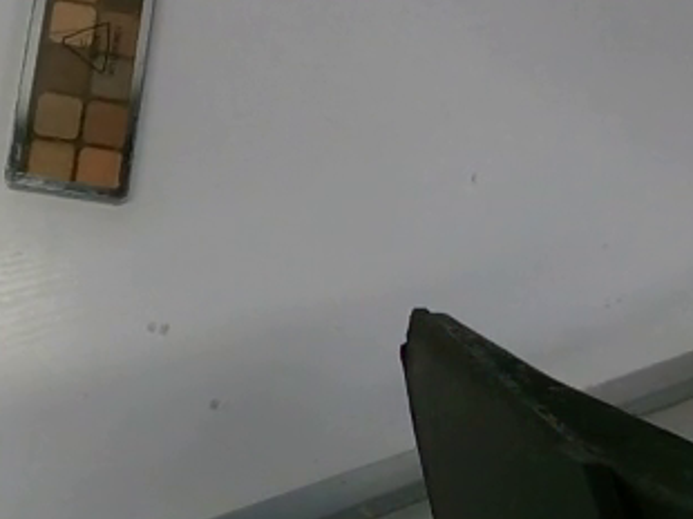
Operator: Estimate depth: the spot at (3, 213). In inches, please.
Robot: 13.8 in, roughly.
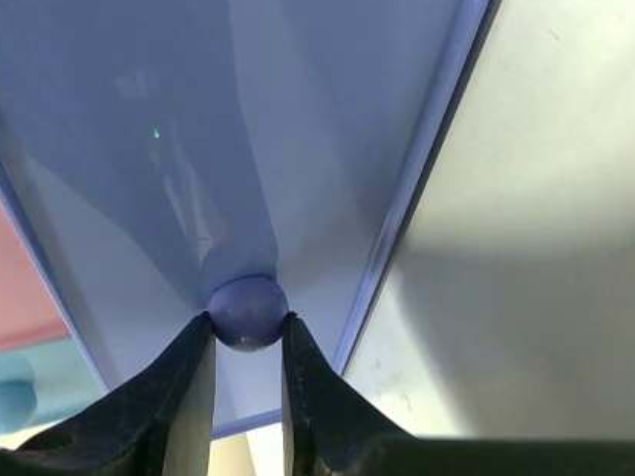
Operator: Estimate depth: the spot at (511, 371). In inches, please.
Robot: 4.3 in, roughly.
